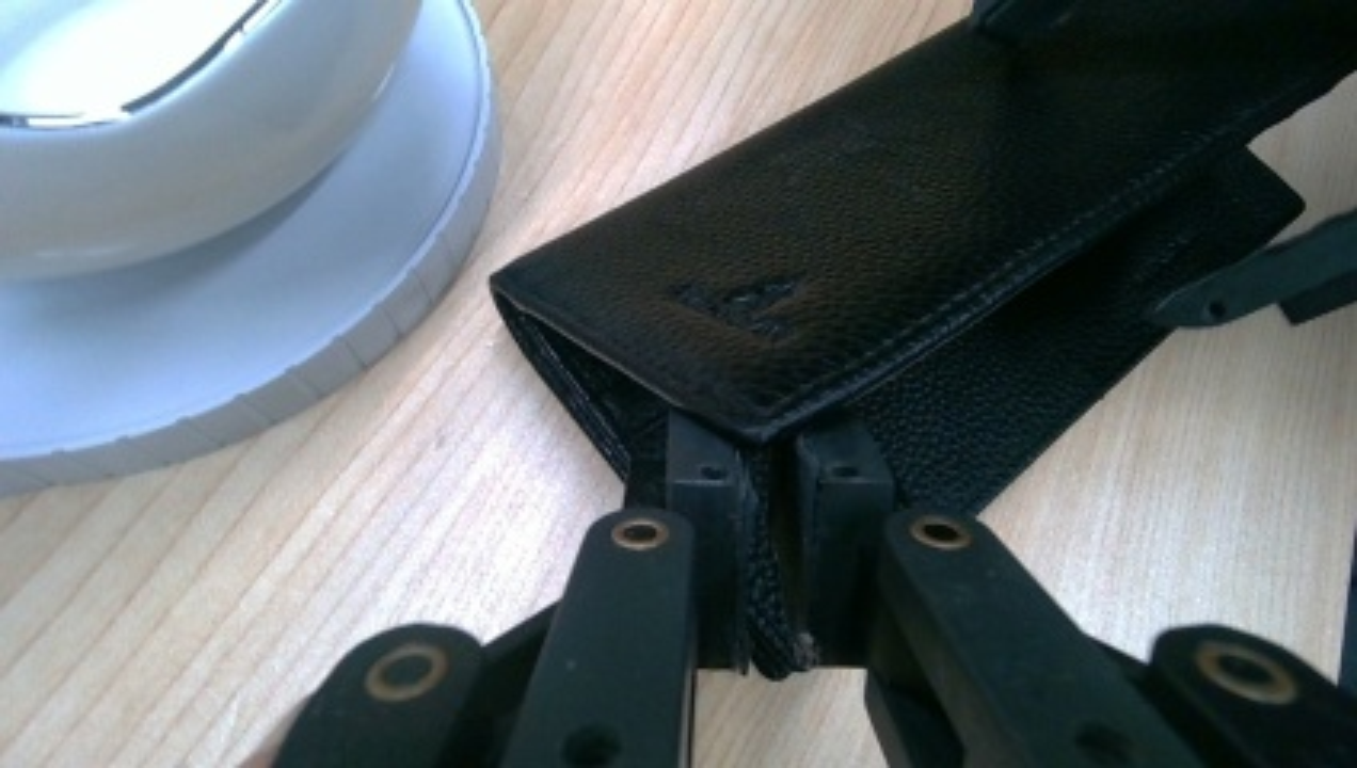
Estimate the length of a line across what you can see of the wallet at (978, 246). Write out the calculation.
Physical size ~ 8.9 cm
Edges: (876, 70), (1077, 416)
Apparent size = sqrt((1077 - 876)**2 + (416 - 70)**2) = 400 px
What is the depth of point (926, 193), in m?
0.111
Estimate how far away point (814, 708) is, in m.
0.133
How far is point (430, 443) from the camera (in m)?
0.144
